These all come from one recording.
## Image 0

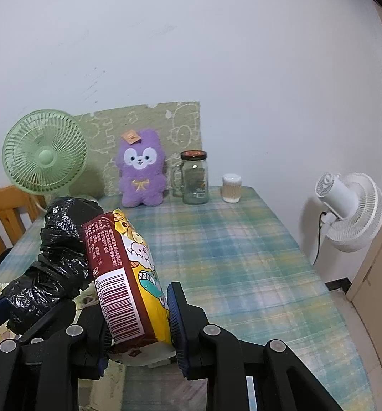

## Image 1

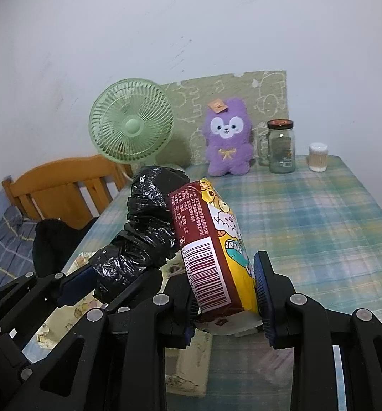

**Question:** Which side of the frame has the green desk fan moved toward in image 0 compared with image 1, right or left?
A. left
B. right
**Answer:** A

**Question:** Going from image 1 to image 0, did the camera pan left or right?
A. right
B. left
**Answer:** A

